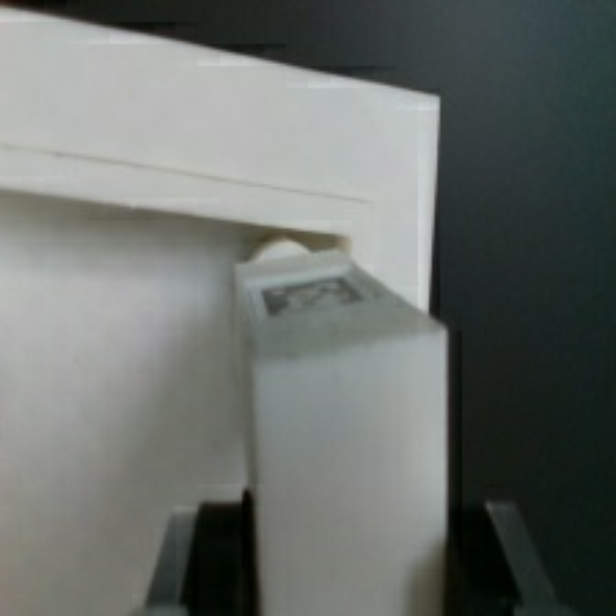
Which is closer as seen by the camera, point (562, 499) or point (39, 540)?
point (39, 540)

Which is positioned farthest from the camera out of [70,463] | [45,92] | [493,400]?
[493,400]

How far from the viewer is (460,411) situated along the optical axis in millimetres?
175

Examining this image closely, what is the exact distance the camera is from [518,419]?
179 millimetres

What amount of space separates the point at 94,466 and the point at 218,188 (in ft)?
0.25

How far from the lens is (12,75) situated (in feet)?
0.38

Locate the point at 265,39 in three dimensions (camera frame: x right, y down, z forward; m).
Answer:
(-0.017, -0.052, 0.153)

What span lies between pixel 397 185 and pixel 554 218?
8.1 centimetres

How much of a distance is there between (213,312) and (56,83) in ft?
0.20

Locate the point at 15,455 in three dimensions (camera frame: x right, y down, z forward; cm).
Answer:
(-10.1, 2.9, 14.8)

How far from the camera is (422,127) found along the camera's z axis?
13.4 centimetres

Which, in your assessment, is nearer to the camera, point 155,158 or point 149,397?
point 155,158

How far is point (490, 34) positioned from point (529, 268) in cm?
5.4

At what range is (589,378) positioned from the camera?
0.600ft

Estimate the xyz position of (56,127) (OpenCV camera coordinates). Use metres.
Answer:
(-0.069, -0.027, 0.118)

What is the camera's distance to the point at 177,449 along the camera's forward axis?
0.16m

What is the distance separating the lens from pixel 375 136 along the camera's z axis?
13.2 centimetres

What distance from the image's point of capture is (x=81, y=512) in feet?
0.50

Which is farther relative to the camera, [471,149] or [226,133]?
[471,149]

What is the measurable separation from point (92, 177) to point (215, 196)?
1.31 inches

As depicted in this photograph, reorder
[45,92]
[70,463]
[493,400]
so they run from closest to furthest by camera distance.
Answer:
[45,92]
[70,463]
[493,400]

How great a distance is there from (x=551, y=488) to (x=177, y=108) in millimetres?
169

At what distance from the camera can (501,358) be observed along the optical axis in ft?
0.58
